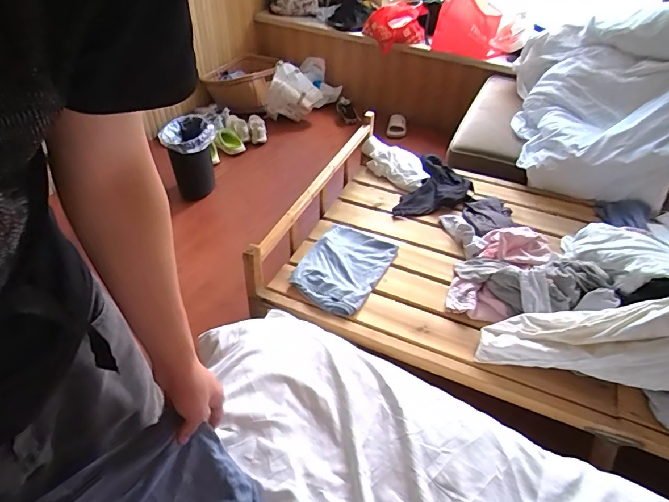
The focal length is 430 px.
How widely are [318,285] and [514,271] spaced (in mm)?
570

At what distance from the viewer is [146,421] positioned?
24.57 inches

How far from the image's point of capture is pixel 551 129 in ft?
5.99

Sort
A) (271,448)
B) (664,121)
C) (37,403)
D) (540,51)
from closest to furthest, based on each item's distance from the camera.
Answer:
(37,403), (271,448), (664,121), (540,51)

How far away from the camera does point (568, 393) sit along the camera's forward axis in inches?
42.60

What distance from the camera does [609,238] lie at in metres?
1.42

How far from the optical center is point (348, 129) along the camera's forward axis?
2.59 meters

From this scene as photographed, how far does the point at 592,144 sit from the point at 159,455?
1.90 meters

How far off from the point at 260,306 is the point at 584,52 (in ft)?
6.54

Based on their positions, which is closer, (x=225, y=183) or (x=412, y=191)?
(x=412, y=191)

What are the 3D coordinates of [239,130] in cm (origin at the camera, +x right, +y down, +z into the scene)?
(-57.3, -72.4, 261.8)

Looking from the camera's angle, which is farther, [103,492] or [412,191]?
[412,191]

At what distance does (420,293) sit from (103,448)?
36.65 inches

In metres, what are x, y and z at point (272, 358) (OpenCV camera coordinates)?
(-0.122, 0.211, 0.857)

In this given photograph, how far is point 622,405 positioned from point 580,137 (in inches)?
44.96

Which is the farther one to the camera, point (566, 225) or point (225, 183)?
point (225, 183)

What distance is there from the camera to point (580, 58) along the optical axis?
2111 mm

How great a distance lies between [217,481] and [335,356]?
323 mm

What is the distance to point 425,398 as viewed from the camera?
83.0 cm

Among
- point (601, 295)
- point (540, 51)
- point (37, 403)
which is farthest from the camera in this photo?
point (540, 51)

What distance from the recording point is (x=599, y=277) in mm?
1304

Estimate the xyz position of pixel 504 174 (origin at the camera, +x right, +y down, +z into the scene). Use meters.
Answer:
(0.746, -0.338, 1.905)

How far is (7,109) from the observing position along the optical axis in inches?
9.60
